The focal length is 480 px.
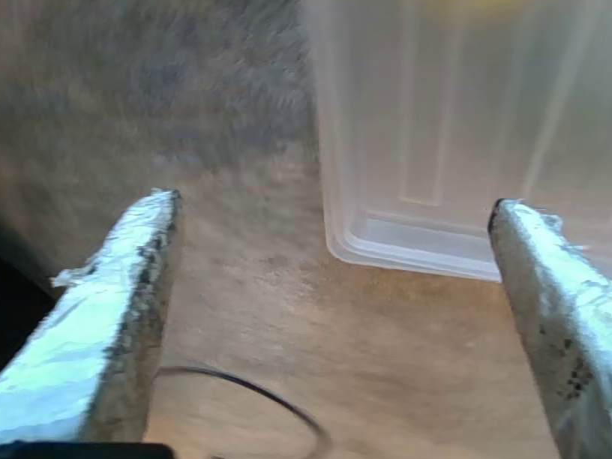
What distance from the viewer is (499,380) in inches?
15.46

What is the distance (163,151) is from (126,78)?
0.049 metres

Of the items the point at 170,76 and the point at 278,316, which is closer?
the point at 170,76

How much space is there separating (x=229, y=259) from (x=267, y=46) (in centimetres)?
17.2

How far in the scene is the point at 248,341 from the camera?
17.42 inches

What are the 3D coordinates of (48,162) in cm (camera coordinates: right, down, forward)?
(-18.1, -4.7, 33.7)

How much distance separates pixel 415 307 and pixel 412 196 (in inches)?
4.14

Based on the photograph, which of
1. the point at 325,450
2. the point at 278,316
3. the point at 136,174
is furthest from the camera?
the point at 325,450

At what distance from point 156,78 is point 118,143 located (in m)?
0.062

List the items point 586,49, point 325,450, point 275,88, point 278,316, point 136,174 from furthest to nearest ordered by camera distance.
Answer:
point 325,450, point 278,316, point 136,174, point 275,88, point 586,49

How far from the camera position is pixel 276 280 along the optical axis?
368 millimetres

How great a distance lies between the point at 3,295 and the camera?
387mm

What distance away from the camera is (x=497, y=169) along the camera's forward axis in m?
0.260

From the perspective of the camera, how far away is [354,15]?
0.219 meters

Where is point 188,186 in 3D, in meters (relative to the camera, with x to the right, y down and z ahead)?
(-0.077, -0.028, 0.320)

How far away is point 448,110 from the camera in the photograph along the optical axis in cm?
24.3

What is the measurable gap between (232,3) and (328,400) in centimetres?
39.0

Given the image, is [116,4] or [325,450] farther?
[325,450]

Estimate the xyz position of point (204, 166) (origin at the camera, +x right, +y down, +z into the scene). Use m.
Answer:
(-0.064, -0.040, 0.305)

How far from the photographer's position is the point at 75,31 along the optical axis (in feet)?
0.854

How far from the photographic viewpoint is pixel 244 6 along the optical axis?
0.751ft

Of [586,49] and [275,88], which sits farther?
[275,88]

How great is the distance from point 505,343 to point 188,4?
1.003ft
